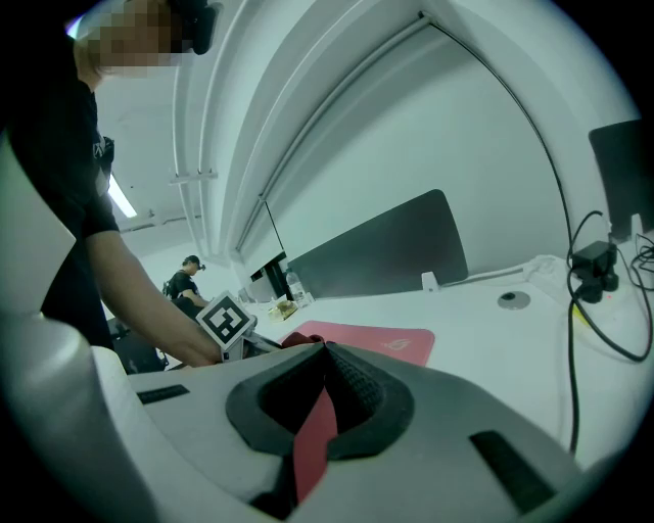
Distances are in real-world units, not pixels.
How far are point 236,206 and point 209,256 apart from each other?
2.222 metres

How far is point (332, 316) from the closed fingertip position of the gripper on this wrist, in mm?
437

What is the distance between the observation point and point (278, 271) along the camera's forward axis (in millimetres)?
2237

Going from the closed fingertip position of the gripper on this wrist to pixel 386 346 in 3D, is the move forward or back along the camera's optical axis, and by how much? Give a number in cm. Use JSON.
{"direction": "forward", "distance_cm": 15.6}

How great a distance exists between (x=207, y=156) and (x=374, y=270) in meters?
1.466

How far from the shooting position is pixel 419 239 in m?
0.366

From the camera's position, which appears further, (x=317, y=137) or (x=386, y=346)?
(x=317, y=137)

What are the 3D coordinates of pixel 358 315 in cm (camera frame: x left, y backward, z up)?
(-9.6, -45.1, -15.3)

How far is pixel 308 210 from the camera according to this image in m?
1.054

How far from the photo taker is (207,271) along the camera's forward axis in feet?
9.796

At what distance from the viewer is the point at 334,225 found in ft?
3.041

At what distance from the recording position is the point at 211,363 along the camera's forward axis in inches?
7.07

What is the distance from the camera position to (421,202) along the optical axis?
331mm

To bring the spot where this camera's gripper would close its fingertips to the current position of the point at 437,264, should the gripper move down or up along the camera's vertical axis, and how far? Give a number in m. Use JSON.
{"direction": "up", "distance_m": 0.055}

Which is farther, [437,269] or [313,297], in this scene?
[313,297]

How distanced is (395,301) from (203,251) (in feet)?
12.236

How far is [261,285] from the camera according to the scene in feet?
4.583

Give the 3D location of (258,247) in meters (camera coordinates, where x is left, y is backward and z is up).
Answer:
(0.926, -1.987, 0.232)

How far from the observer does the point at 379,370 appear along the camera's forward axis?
0.223 feet

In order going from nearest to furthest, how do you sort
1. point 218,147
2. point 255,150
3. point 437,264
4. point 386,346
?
point 386,346
point 437,264
point 255,150
point 218,147

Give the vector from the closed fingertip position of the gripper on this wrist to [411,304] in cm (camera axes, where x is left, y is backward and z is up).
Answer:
(-22.9, -26.2, -5.2)

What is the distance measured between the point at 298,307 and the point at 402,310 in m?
0.561

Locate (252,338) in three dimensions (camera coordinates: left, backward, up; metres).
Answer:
(0.115, -0.216, -0.116)

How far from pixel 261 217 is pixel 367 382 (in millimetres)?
1850

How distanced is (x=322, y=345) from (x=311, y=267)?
0.633 m

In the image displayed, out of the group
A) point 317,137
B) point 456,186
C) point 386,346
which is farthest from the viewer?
point 317,137

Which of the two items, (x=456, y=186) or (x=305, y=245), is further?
(x=305, y=245)
